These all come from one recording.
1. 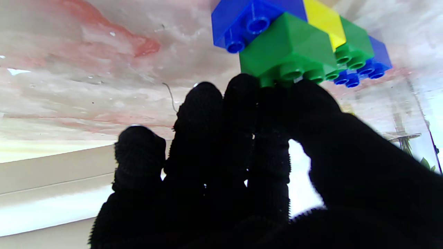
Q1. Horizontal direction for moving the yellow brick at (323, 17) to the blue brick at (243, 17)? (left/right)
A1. Left.

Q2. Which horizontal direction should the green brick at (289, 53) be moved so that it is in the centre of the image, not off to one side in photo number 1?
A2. Left.

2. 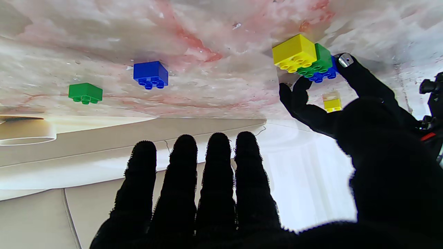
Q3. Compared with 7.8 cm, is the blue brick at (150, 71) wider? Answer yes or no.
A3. No.

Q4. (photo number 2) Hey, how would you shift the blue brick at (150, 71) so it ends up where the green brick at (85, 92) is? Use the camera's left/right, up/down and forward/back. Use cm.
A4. Left by 11.2 cm; down by 1.6 cm; forward by 5.2 cm.

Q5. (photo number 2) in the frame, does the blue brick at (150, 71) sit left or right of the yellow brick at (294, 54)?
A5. Left.

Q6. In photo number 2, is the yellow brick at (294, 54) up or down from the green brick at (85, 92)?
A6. Up.

